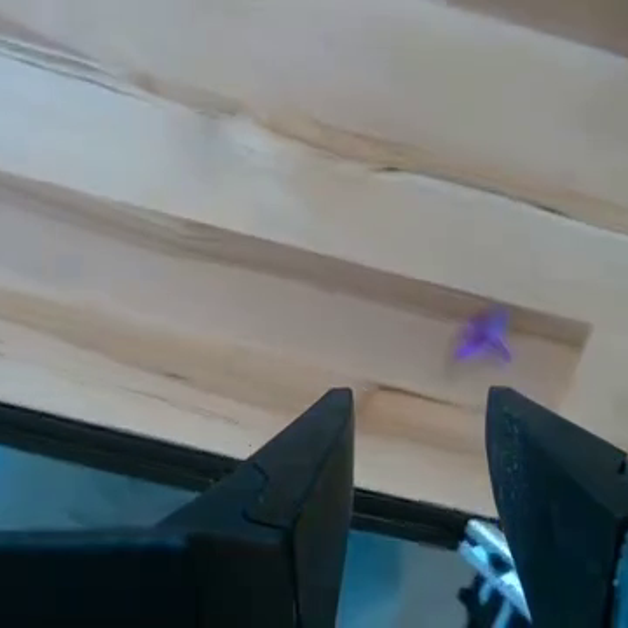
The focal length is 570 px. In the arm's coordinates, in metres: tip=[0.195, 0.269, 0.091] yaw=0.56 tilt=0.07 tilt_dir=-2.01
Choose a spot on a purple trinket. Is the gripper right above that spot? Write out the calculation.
Purple trinket: at (484, 337)
Where the gripper would land: (419, 254)
Gap right in the image ≈ 0.026 m
Gap up in the image ≈ -0.032 m
Image right, in the arm's axes = (cos(yaw), sin(yaw)) = (cos(0.56), sin(0.56)) = (0.847, 0.531)
Image up, in the arm's axes = (-sin(yaw), cos(yaw)) = (-0.531, 0.847)
Move = gap right × image right + gap up × image up = 0.026 × (0.847, 0.531) + (-0.032) × (-0.531, 0.847) = (0.039, -0.013) m
Goal = tip + move = (0.195, 0.269) + (0.039, -0.013) = (0.234, 0.256) m
Distance to move = √(0.039² + (-0.013)²) = 0.041 m
Lined up (within 0.02 m)? 0.041 ≥ 0.02, so no
